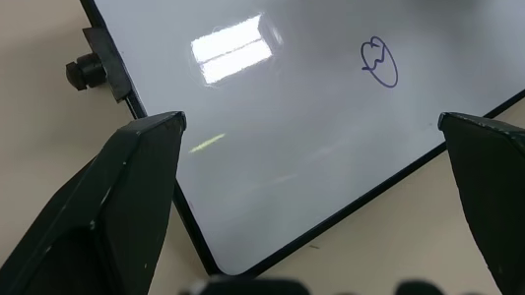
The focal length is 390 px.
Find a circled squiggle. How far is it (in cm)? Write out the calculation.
Position in the image: (380, 61)
Endpoints: (366, 42), (389, 87)
Size in pixels = sqrt((389 - 366)**2 + (87 - 42)**2) = 51 px
Actual size ~ 2.8 cm
Depth = focal length * actual size / size in pixels = 390 * 2.8 / 51 = 21.4 cm
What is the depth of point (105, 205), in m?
0.06
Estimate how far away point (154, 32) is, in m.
0.17
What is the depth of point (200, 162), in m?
0.17
